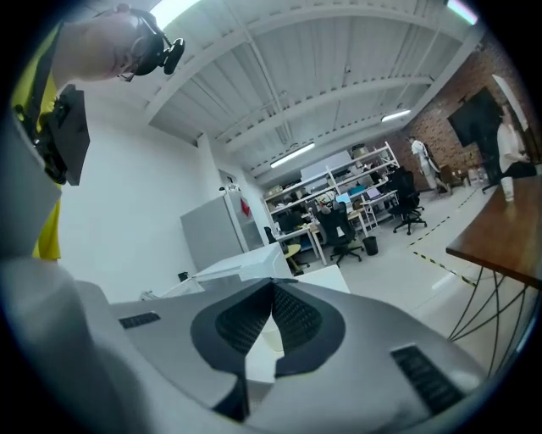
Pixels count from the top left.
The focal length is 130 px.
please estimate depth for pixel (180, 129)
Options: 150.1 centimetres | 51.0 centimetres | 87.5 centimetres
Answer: 150.1 centimetres
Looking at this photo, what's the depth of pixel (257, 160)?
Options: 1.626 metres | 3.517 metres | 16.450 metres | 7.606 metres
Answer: 3.517 metres
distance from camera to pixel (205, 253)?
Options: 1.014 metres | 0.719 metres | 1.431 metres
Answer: 1.014 metres
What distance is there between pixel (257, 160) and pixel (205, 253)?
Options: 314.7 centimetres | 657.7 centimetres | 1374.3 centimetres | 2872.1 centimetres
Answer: 314.7 centimetres
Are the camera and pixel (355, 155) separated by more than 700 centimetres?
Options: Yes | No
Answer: No
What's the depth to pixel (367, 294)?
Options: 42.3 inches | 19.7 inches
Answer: 42.3 inches
